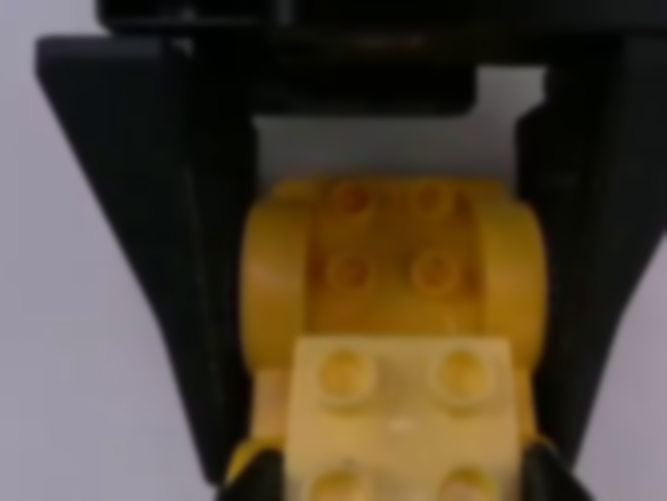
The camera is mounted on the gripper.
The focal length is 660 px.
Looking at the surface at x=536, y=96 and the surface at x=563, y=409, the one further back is the surface at x=536, y=96.
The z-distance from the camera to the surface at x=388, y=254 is 12 cm.
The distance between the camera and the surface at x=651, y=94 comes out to 9 cm.
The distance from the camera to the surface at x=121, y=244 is 10 cm.
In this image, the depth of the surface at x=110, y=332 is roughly 15 cm.
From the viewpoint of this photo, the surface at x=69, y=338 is 15 cm away.
